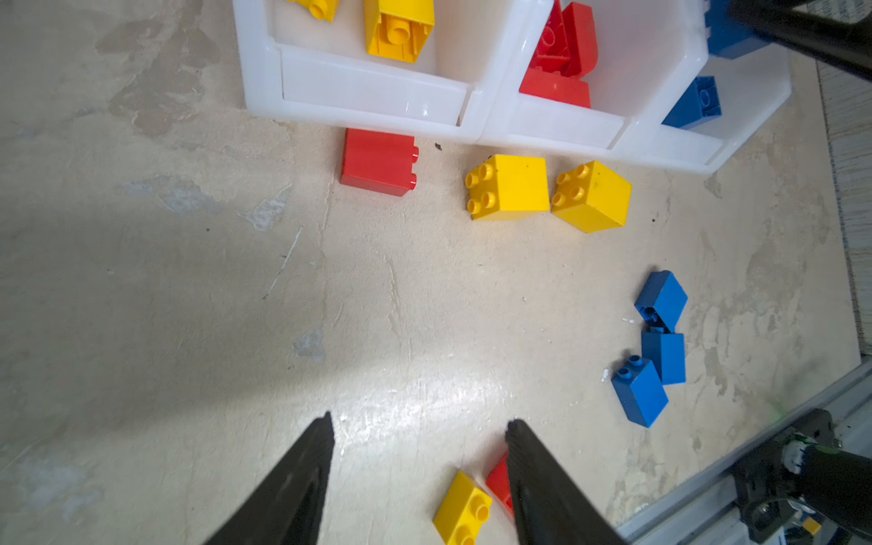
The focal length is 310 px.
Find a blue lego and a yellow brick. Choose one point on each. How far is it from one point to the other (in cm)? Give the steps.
Blue lego: at (637, 384), depth ≈ 23.1 cm
Yellow brick: at (592, 197), depth ≈ 20.4 cm
Offset across the image ≈ 13.6 cm
Depth offset = 23.1 - 20.4 = 2.7 cm
Total distance = √(offset across the image² + depth offset²) = √(13.6² + 2.7²) = 13.9 cm
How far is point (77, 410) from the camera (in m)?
0.128
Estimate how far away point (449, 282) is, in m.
0.195
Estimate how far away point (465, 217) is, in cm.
20.3
